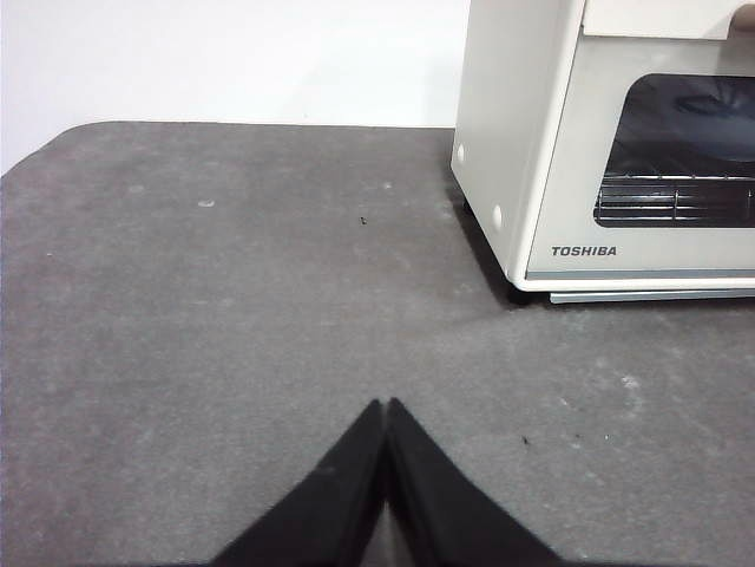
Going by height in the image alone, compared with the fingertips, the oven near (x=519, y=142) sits higher.
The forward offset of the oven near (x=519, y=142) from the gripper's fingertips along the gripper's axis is 23 cm.
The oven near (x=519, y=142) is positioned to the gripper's right.
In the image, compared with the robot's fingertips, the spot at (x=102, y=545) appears lower.
